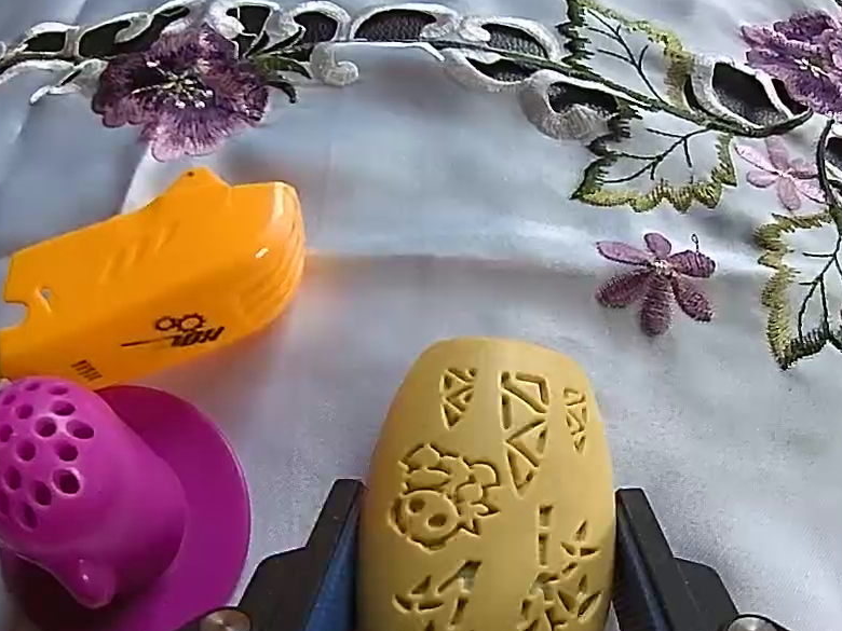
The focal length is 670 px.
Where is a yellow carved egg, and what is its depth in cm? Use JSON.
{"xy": [485, 559], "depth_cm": 9.6}
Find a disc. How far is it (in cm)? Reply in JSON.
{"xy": [102, 515], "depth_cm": 8.4}
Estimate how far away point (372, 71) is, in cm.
17.8
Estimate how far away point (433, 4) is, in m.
0.198
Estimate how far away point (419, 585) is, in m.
0.095
